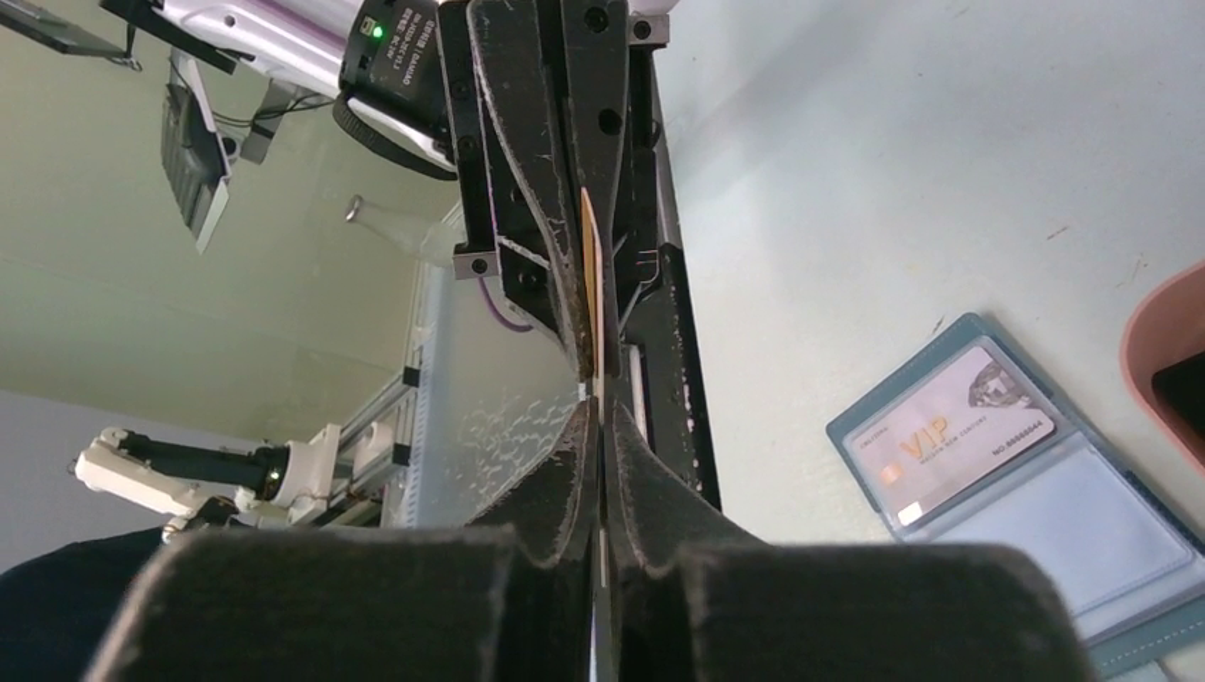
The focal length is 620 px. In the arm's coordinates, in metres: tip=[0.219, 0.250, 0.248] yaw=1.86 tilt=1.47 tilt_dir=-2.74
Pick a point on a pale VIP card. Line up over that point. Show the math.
Pale VIP card: pixel (968, 422)
Spot straight below the gripper: (980, 545)
Error right in the picture ≈ 0.015 m
Error up in the picture ≈ 0.055 m
Picture right, in the arm's axes = (cos(yaw), sin(yaw)) = (cos(1.86), sin(1.86)) = (-0.285, 0.958)
Picture up, in the arm's axes = (-sin(yaw), cos(yaw)) = (-0.958, -0.285)
Move = error right × picture right + error up × picture up = 0.015 × (-0.285, 0.958) + 0.055 × (-0.958, -0.285) = (-0.057, -0.001) m
Target = tip + move = (0.219, 0.250) + (-0.057, -0.001) = (0.162, 0.249) m
Length of the move = √((-0.057)² + (-0.001)²) = 0.057 m
Lined up before moving (within 0.02 m)? 0.057 ≥ 0.02, so no
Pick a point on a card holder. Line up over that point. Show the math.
Card holder: pixel (1060, 503)
Spot straight below the gripper: (980, 545)
Error right in the picture ≈ 0.039 m
Error up in the picture ≈ 0.010 m
Picture right, in the arm's axes = (cos(yaw), sin(yaw)) = (cos(1.86), sin(1.86)) = (-0.285, 0.958)
Picture up, in the arm's axes = (-sin(yaw), cos(yaw)) = (-0.958, -0.285)
Move = error right × picture right + error up × picture up = 0.039 × (-0.285, 0.958) + 0.010 × (-0.958, -0.285) = (-0.021, 0.035) m
Target = tip + move = (0.219, 0.250) + (-0.021, 0.035) = (0.198, 0.285) m
Length of the move = √((-0.021)² + 0.035²) = 0.041 m
Lined up before moving (within 0.02 m)? 0.041 ≥ 0.02, so no
